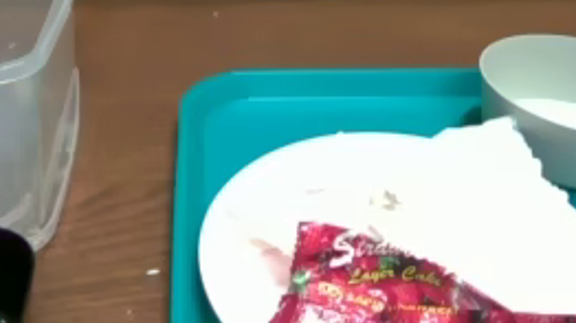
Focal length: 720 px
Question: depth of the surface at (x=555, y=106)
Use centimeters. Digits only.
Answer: 45.6

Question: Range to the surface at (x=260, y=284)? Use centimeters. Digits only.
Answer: 32.0

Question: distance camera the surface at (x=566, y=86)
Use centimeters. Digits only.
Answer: 45.9

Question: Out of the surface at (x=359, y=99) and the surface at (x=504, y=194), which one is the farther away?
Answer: surface at (x=359, y=99)

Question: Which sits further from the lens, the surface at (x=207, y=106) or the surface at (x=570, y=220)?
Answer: surface at (x=207, y=106)

